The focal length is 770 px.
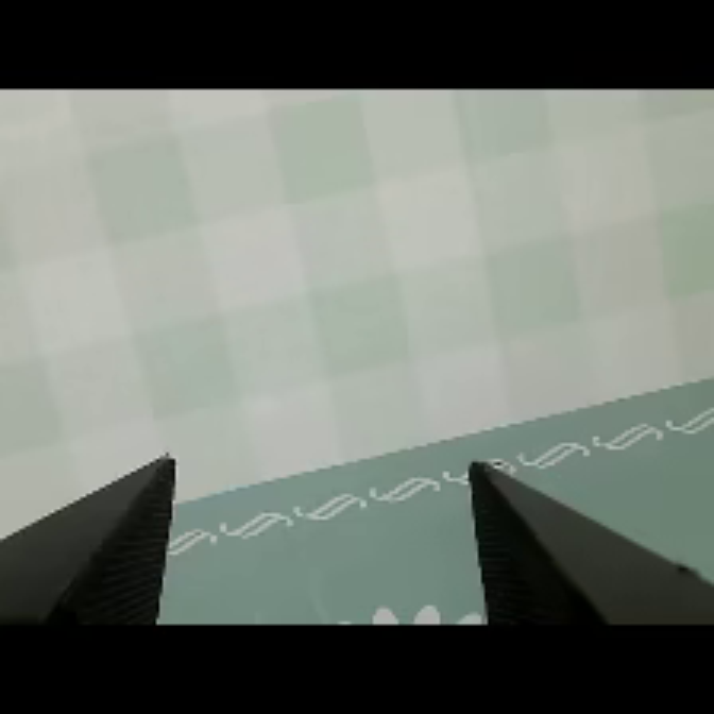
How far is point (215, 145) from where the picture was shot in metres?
0.316

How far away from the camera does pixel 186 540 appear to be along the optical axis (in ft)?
1.113

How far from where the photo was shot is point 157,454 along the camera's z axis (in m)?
0.334

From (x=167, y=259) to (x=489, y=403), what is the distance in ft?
0.496

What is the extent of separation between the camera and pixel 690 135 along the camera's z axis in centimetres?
32.1

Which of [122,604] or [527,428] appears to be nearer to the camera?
[122,604]

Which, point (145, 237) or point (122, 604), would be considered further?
point (145, 237)

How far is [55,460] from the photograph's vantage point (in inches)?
13.09

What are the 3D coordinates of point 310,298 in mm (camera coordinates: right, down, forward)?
(-9, -30, 326)

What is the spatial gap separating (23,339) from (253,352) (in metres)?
0.097

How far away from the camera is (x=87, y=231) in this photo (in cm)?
31.9

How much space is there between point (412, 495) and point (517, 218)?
0.128 metres

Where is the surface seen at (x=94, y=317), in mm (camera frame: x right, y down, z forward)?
(-101, -22, 324)

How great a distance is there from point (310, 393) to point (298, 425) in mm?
15

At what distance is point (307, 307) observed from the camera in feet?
1.071

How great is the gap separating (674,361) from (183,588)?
0.239 m

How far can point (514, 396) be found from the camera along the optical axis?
13.19 inches

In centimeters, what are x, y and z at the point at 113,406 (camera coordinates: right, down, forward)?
(-9.5, 1.6, 33.0)

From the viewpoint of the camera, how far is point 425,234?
324 mm

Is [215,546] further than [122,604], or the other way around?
[215,546]

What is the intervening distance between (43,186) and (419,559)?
228mm
